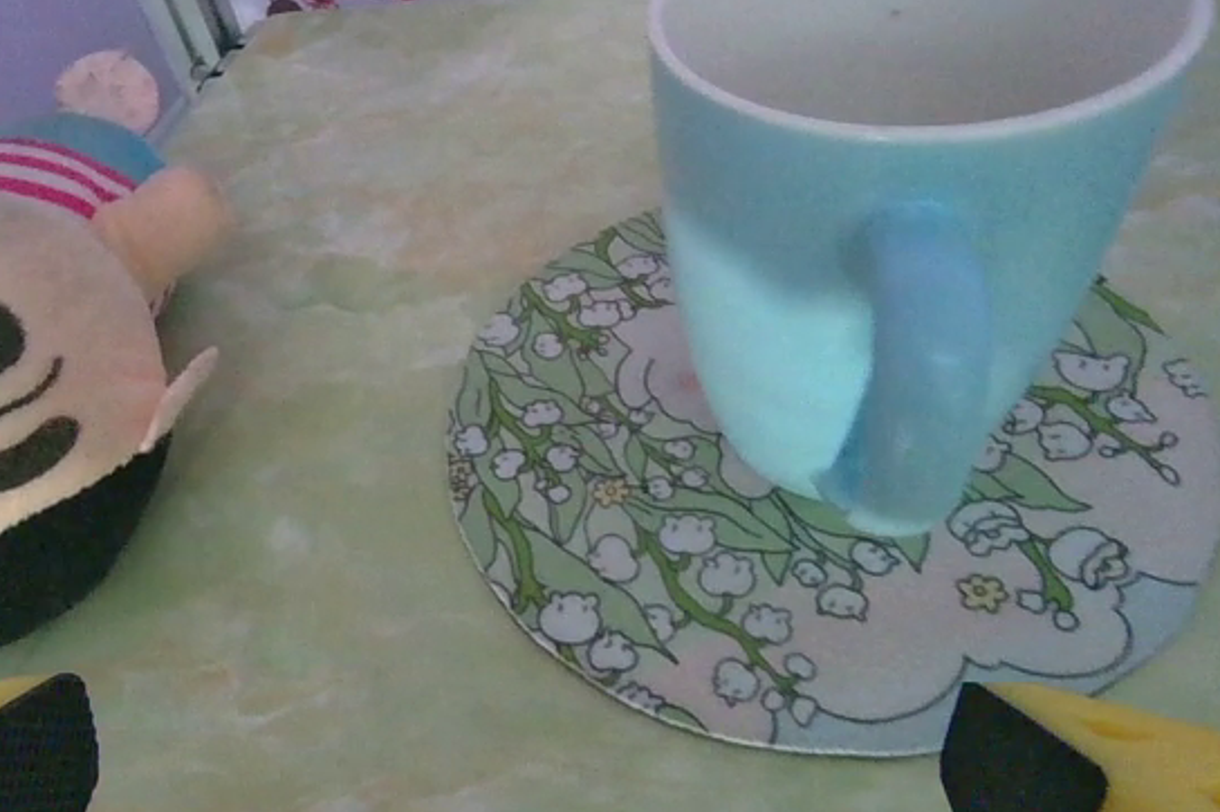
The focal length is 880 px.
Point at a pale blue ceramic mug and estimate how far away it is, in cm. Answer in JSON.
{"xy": [909, 194], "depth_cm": 12.1}
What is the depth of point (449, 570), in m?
0.21
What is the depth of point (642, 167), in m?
0.30
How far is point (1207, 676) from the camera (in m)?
0.16
